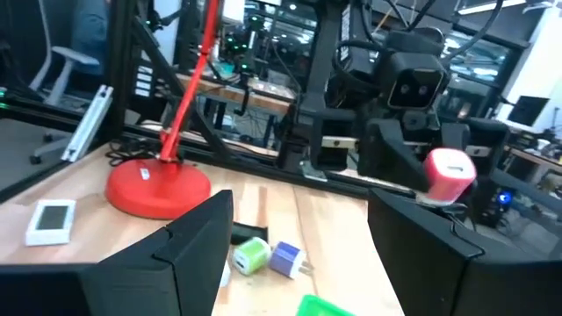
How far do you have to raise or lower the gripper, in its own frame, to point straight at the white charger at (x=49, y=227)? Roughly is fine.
The gripper should go 0.12 m down.
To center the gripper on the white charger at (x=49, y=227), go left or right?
My answer: left.
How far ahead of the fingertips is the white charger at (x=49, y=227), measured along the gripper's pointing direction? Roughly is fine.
0.15 m along the approach axis.
